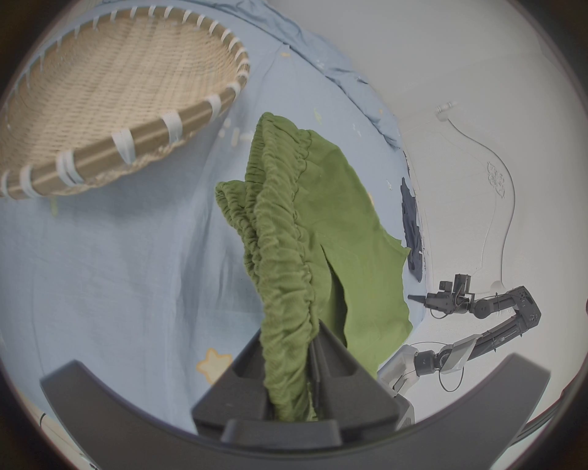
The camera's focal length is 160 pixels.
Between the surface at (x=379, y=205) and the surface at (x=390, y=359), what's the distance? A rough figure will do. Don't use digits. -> Forty-six centimetres.
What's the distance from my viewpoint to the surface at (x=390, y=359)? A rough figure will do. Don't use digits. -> Thirty-five centimetres.
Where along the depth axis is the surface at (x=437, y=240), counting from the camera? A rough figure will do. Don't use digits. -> Seventy-three centimetres.
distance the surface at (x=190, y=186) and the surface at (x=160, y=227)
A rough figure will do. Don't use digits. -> Four centimetres.
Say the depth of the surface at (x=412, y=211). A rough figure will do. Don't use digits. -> Sixty-eight centimetres.
